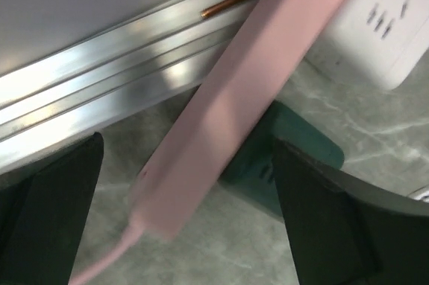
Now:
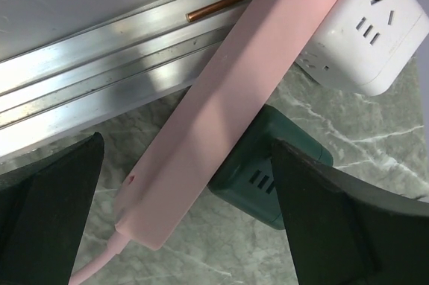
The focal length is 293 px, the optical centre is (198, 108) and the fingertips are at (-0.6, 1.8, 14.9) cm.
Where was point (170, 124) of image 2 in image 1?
[180, 122]
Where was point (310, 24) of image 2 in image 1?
[320, 20]
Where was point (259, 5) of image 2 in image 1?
[267, 2]
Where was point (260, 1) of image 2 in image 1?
out of view
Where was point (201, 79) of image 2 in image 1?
[211, 77]
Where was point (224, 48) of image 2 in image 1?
[234, 45]
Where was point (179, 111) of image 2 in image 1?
[189, 109]
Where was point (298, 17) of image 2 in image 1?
[308, 13]
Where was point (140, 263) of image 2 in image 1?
[161, 256]
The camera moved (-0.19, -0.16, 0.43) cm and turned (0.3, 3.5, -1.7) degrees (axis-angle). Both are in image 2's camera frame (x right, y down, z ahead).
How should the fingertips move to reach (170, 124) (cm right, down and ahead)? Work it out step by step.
Same point in image 1: (180, 122)
Lens distortion: small
Corrected for the turn = (180, 122) rotated by (-0.3, -3.5, 1.7) degrees = (162, 123)
Parallax in x = 162 - 170 = -8 px, too small to triangulate
Depth ≈ 16.0 cm
Right of the camera = (x - centre x) * depth / focal length = (170 - 198) * 16.0 / 293 = -1.5 cm
Down from the camera = (y - centre y) * depth / focal length = (124 - 108) * 16.0 / 293 = 0.9 cm
From the fingertips = (right, down, depth) - fingertips = (-1.5, 0.9, 16.0) - (-0.6, 1.8, 14.9) = (-0.9, -0.9, 1.1) cm
Is that point where the fingertips would close? maybe
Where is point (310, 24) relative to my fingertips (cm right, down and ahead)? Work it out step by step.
Same point in image 1: (320, 20)
Lens distortion: small
Corrected for the turn = (320, 20) rotated by (-0.3, -3.5, 1.7) degrees = (302, 27)
Parallax in x = 302 - 310 = -8 px, too small to triangulate
Depth ≈ 14.5 cm
Right of the camera = (x - centre x) * depth / focal length = (310 - 198) * 14.5 / 293 = 5.5 cm
Down from the camera = (y - centre y) * depth / focal length = (24 - 108) * 14.5 / 293 = -4.2 cm
From the fingertips = (right, down, depth) - fingertips = (5.5, -4.2, 14.5) - (-0.6, 1.8, 14.9) = (6.1, -6.0, -0.4) cm
Is that point where the fingertips would close? no
